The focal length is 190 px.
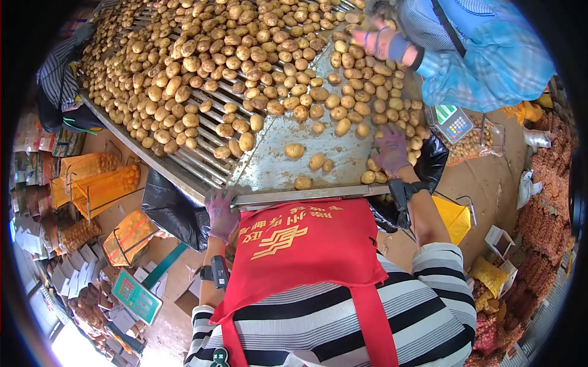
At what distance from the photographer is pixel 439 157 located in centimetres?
65.4

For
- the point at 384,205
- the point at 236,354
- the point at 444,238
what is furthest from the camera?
the point at 384,205

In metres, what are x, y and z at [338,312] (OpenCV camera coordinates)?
(0.044, 0.125, 0.167)

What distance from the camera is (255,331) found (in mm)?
166

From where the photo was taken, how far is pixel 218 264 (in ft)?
1.16

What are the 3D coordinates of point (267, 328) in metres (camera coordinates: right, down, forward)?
(-0.032, 0.146, 0.166)

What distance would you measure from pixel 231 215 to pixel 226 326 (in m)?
0.31

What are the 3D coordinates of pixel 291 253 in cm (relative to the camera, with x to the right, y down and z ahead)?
(-0.7, 8.1, 25.2)

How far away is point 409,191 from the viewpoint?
37.0cm

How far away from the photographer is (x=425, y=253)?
0.25 meters

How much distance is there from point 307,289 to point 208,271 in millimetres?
293

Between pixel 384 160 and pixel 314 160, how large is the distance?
0.19 metres

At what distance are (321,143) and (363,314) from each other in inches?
18.40

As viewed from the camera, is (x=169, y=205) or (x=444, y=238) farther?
(x=169, y=205)

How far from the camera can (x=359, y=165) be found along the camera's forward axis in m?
0.55

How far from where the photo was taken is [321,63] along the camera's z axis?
1.514 ft

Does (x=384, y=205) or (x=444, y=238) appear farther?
(x=384, y=205)

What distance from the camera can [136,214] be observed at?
3.086 ft

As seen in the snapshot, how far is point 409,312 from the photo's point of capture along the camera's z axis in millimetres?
145

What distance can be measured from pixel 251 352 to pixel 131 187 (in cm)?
182.3

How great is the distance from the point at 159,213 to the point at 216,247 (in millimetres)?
508

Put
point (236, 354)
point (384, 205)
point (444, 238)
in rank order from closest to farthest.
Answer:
point (236, 354) < point (444, 238) < point (384, 205)
